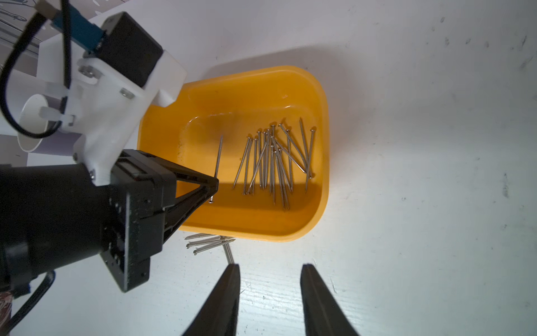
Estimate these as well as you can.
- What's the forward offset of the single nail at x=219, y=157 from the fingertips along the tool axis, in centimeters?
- roughly 19.2 cm
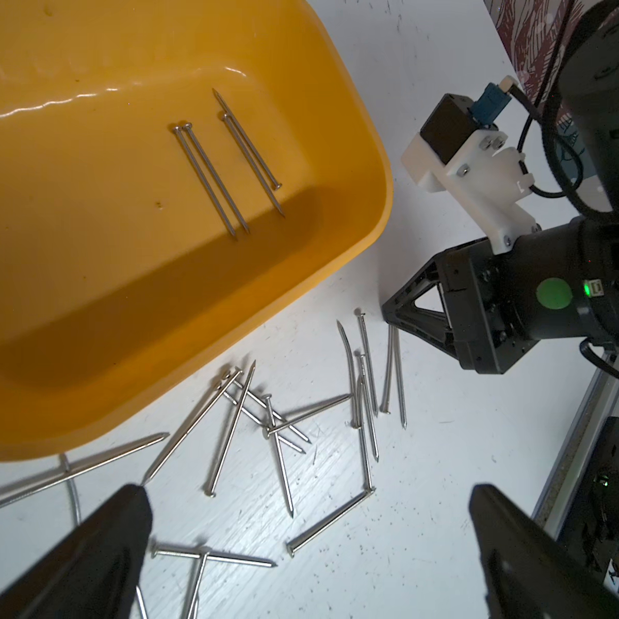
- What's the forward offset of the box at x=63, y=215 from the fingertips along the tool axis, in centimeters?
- roughly 12.0 cm
